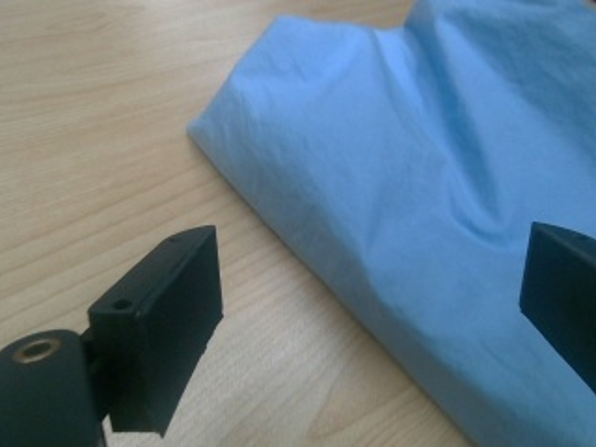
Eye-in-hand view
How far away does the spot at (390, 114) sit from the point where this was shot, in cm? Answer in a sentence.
The estimated depth of the spot at (390, 114) from the camera is 17.8 cm.

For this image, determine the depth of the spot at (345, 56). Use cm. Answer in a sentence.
The range from the camera to the spot at (345, 56) is 19.1 cm.

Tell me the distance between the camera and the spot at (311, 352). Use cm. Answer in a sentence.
The camera's distance to the spot at (311, 352) comes out to 15.9 cm.

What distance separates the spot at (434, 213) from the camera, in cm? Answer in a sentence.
In camera coordinates, the spot at (434, 213) has a depth of 16.3 cm.

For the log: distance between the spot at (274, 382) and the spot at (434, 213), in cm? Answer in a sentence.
The Euclidean distance from the spot at (274, 382) to the spot at (434, 213) measures 9.2 cm.

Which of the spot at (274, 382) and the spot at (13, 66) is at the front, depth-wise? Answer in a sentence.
Of the spot at (274, 382) and the spot at (13, 66), the lower depth value goes to the spot at (274, 382).

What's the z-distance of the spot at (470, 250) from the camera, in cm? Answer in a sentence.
The distance from the camera to the spot at (470, 250) is 15.3 cm.

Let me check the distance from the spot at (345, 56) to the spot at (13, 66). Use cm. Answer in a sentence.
distance from the spot at (345, 56) to the spot at (13, 66) is roughly 18.8 cm

